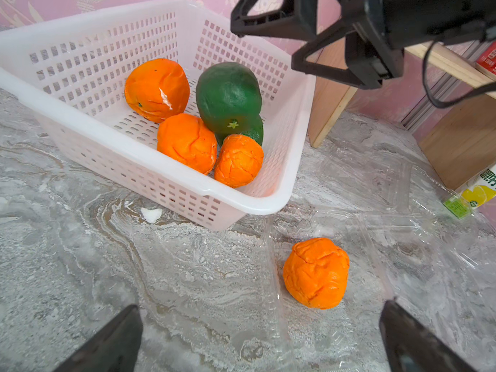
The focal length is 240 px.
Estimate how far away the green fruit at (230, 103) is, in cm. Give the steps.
True size ≈ 7.0 cm
Edge pixels: (196, 103), (261, 103)
Size in pixels = 261 - 196 = 65 px
Depth = focal length * true size / size in pixels = 240 * 7.0 / 65 = 25.8 cm
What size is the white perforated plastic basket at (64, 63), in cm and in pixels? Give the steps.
True size ≈ 26.4 cm
Edge pixels: (25, 26), (298, 164)
Size in pixels = sqrt((298 - 25)^2 + (164 - 26)^2) = 306 px
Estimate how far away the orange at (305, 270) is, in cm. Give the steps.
True size ≈ 6.3 cm
Edge pixels: (283, 267), (347, 277)
Size in pixels = sqrt((347 - 283)^2 + (277 - 267)^2) = 65 px
Depth = focal length * true size / size in pixels = 240 * 6.3 / 65 = 23.3 cm
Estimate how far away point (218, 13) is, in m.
0.44
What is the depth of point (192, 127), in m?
0.26
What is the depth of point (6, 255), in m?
0.19
